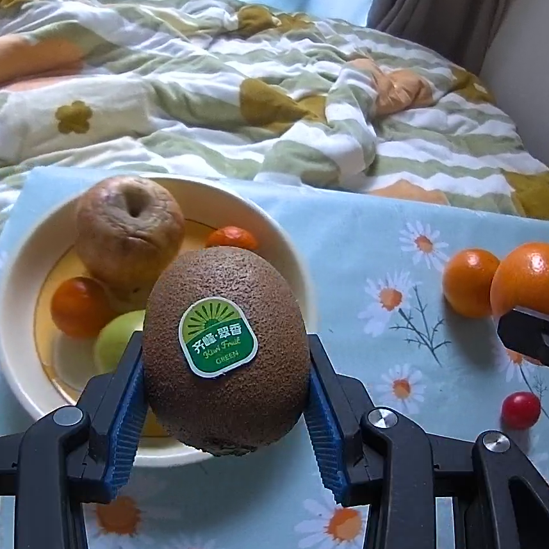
By true physical size, the smaller of the small green sticker and the kiwi is the small green sticker.
From the camera's view, relative to the bowl near [45, 366], the kiwi is on the right.
In this picture, the red cherry is positioned, with respect to the small green sticker, to the right.
toward the bowl near [45, 366], the camera-relative depth direction for the kiwi: farther
Relative to the small green sticker, the bowl near [45, 366] in camera depth is farther.
Pushing the kiwi to the red cherry moves it, in depth from the camera, farther
